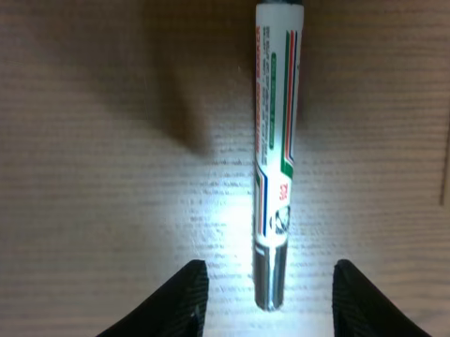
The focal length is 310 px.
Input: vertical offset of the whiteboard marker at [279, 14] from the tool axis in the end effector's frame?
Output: 0.074 metres up
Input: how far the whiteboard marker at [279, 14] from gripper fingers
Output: around 0.082 metres
